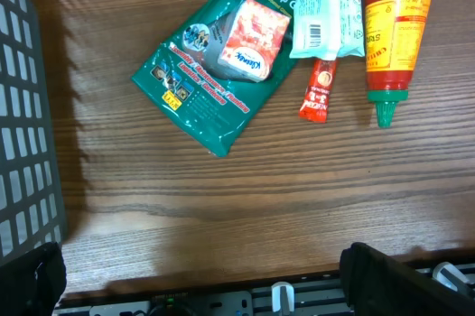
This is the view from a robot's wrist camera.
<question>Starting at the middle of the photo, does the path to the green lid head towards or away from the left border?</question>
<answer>Away from</answer>
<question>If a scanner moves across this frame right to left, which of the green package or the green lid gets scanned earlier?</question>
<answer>The green lid</answer>
